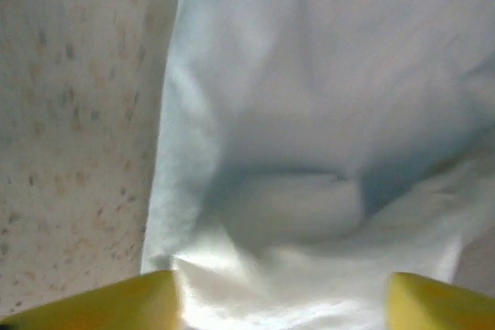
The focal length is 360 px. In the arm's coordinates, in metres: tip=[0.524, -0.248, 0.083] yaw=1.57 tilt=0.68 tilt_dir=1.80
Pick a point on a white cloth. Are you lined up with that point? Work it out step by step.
White cloth: pixel (336, 65)
Where the gripper would land if lowered straight down: (185, 204)
Offset right in the picture ≈ 0.076 m
Offset up in the picture ≈ 0.049 m
Picture right, in the arm's axes = (cos(yaw), sin(yaw)) = (cos(1.57), sin(1.57)) = (0.001, 1.000)
Picture up, in the arm's axes = (-sin(yaw), cos(yaw)) = (-1.000, 0.001)
Move = offset right · picture right + offset up · picture up = 0.076 · (0.001, 1.000) + 0.049 · (-1.000, 0.001) = (-0.049, 0.076) m
Target = tip + move = (0.524, -0.248) + (-0.049, 0.076) = (0.475, -0.172) m
Distance to move = √((-0.049)² + 0.076²) = 0.090 m
Lined up (within 0.02 m)? 0.090 ≥ 0.02, so no
